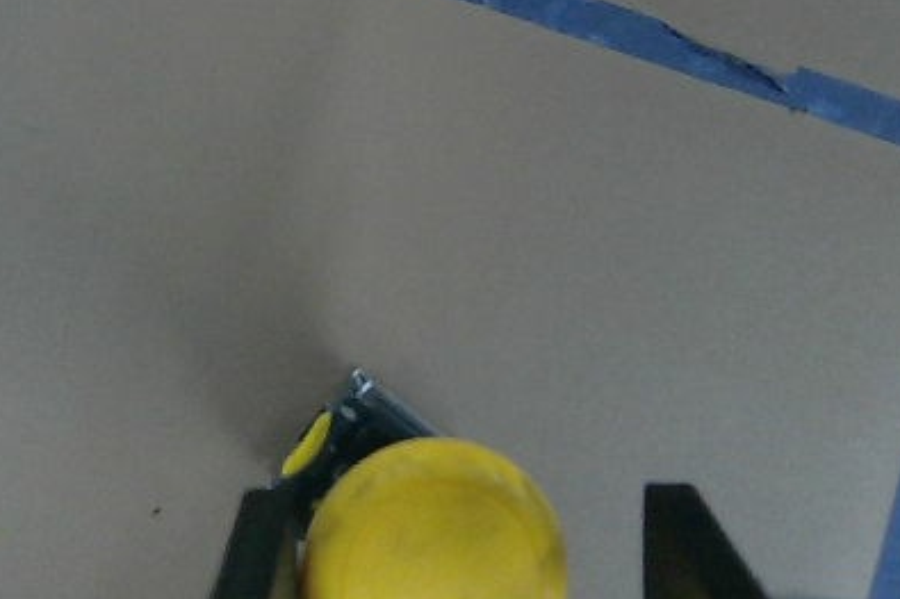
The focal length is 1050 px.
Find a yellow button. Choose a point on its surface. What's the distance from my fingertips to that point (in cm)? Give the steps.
Where the fingertips would meet: at (470, 553), depth ≈ 16.0 cm
Yellow button: at (434, 556), depth ≈ 14.7 cm
Ahead = object depth − fingertip depth = 14.7 − 16.0 = -1.3 cm
Right of the fingertips ≈ -0.6 cm
Down from the fingertips ≈ -0.4 cm
Distance = √(ahead² + right² + down²) = √((-1.3)² + (-0.6)² + (-0.4)²) = 1.5 cm
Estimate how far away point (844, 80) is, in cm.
23.5
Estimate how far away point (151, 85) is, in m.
0.224
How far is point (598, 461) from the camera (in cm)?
22.4
